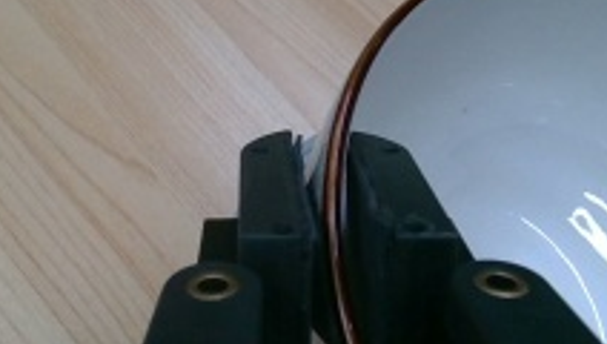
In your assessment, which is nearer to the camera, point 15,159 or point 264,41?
point 15,159

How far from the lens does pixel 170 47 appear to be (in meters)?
0.231

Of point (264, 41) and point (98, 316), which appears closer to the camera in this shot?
point (98, 316)

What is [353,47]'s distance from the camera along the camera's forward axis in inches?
9.31

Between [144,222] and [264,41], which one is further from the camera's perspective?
[264,41]

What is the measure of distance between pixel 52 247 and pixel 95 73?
68 mm

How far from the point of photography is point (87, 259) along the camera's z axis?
0.188 metres

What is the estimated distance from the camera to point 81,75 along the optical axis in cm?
22.2

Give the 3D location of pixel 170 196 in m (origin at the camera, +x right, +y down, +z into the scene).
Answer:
(-0.043, 0.008, 0.201)

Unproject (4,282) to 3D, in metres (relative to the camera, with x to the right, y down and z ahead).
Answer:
(-0.089, 0.033, 0.183)

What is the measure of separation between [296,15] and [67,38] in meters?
0.088

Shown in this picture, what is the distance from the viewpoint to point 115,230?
0.634 ft

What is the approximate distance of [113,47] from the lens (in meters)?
0.229

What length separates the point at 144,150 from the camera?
0.683ft

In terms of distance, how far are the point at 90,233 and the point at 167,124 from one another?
0.151 feet

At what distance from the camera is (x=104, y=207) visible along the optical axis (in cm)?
19.7

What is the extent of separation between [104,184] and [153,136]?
0.024 metres

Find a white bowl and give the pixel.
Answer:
[594, 213]
